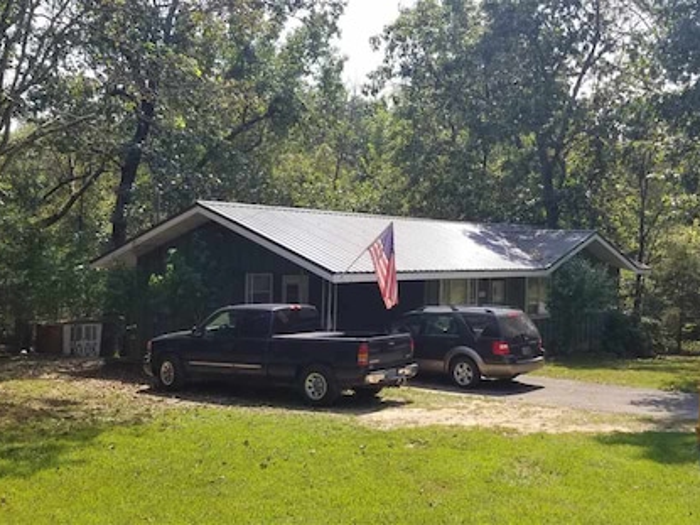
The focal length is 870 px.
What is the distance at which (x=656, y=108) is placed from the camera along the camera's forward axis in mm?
22078

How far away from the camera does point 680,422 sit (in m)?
13.2

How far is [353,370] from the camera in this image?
13.8 metres

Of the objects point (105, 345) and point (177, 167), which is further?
point (105, 345)

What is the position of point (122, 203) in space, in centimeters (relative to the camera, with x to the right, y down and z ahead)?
(-664, -173, 2580)

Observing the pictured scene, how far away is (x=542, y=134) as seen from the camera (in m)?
34.9

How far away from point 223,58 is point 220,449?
66.5 feet

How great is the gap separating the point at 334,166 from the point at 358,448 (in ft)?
139

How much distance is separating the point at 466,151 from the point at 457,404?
24822mm

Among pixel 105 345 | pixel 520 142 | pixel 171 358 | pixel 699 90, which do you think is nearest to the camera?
pixel 171 358

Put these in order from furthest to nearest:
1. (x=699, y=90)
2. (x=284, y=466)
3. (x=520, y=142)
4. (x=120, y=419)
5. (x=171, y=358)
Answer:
(x=520, y=142), (x=699, y=90), (x=171, y=358), (x=120, y=419), (x=284, y=466)

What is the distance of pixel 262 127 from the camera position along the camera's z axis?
101ft

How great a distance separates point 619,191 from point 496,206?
577 cm

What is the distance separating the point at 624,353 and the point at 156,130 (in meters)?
16.3

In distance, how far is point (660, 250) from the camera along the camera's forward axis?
36221 mm

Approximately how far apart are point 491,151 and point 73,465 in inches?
1313

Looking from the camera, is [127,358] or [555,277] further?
[555,277]

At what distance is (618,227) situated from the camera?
39997 mm

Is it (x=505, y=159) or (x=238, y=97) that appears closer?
(x=238, y=97)

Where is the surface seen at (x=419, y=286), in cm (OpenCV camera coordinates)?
(176, 60, 2217)

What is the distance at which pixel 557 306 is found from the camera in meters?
26.0

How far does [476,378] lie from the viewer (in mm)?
16857

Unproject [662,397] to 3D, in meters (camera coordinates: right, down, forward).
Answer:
(5.95, 2.57, 16.44)
